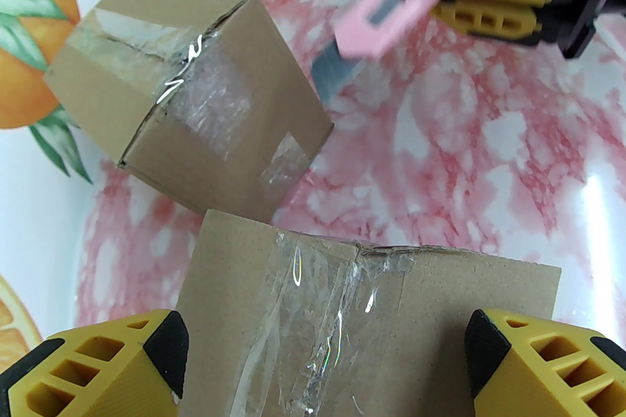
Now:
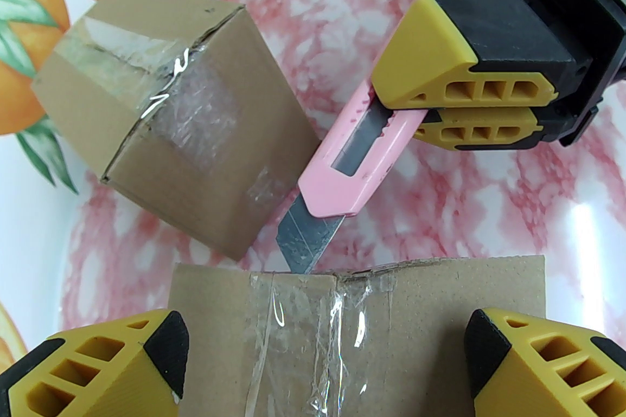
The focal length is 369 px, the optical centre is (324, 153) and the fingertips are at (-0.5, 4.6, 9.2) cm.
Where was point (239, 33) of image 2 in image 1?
[251, 19]
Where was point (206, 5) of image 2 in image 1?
out of view
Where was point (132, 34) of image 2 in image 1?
[144, 23]
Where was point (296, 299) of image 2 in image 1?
[316, 262]
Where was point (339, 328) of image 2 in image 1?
[350, 299]
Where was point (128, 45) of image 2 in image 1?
[141, 34]
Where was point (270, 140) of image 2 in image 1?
[283, 123]
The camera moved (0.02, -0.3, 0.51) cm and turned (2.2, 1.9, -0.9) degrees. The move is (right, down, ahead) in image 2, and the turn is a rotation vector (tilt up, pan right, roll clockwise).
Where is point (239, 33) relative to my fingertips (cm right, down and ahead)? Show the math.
In image 1: (251, 19)
Lens distortion: small
With the camera's turn undone = (251, 19) rotated by (-2.2, -1.9, 0.9) degrees = (241, 33)
Disparity in x = 241 - 239 = 2 px, too small to triangulate
Estimated depth ~ 20.5 cm
Right of the camera ~ -5.0 cm
Down from the camera ~ -7.1 cm
Offset = (right, down, depth) - fingertips = (-5.0, -7.1, 20.5) - (-0.5, 4.6, 9.2) = (-4.5, -11.7, 11.3) cm
If I closed now, would that point be between the fingertips? no
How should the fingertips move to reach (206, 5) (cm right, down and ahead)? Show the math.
In image 1: out of view, so can't triangulate
Estimated depth ~ 21.3 cm
Right of the camera ~ -7.6 cm
Down from the camera ~ -9.5 cm
Offset = (right, down, depth) - fingertips = (-7.6, -9.5, 21.3) - (-0.5, 4.6, 9.2) = (-7.1, -14.1, 12.1) cm
If I closed now, would that point be between the fingertips? no
